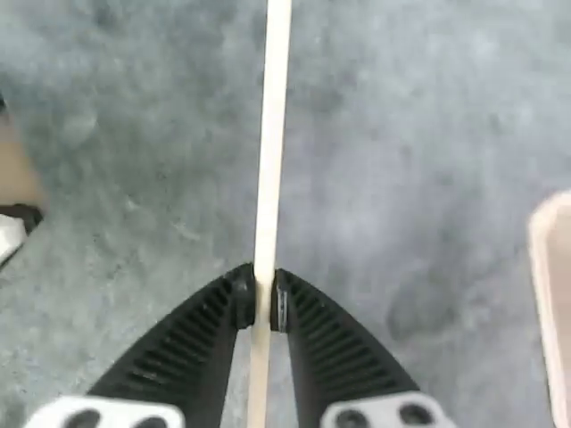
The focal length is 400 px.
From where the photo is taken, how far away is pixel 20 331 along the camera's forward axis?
0.608ft

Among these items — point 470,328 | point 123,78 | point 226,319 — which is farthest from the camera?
point 470,328

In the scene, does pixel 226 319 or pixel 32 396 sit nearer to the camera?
pixel 226 319

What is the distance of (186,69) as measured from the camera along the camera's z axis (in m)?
0.172

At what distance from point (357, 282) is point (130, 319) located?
110mm

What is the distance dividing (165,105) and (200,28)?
3.5cm

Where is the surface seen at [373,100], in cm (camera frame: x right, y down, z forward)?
(4.2, -5.0, 18.5)

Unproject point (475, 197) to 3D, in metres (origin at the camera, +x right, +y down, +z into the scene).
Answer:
(0.096, -0.006, 0.201)

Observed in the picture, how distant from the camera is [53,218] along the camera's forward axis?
0.581 feet

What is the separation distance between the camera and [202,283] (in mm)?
192

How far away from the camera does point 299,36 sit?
175 mm

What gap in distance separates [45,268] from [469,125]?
0.672 feet

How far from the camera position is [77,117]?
0.558 ft

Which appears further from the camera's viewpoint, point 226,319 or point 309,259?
point 309,259

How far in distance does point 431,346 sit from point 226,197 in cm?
13.4

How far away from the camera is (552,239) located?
0.691 feet

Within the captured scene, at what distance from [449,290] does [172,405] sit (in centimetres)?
17.1

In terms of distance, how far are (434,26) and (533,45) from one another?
0.050 meters

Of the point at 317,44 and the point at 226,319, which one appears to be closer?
the point at 226,319

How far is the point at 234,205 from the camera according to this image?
0.614ft

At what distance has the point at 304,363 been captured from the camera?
3.68 inches

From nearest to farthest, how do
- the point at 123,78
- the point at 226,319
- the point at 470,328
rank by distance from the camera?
the point at 226,319
the point at 123,78
the point at 470,328

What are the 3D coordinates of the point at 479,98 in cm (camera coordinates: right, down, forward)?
(9.2, -5.2, 19.0)
